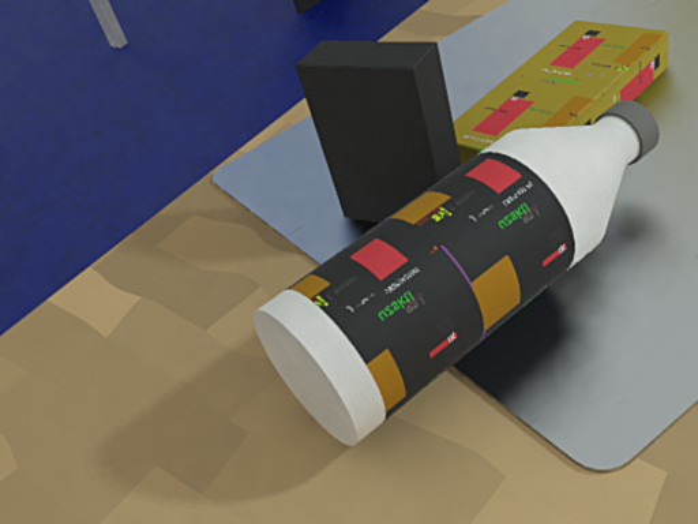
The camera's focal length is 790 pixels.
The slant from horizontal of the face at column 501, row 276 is 72 deg.
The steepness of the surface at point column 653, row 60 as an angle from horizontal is 90 deg.
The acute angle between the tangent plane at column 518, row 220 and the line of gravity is 43 deg.
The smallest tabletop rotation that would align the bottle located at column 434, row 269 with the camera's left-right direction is 38 deg.
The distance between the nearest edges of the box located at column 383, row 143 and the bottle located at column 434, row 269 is 18 mm.
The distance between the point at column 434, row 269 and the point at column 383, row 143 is 114 mm.
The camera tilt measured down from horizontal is 38 deg.
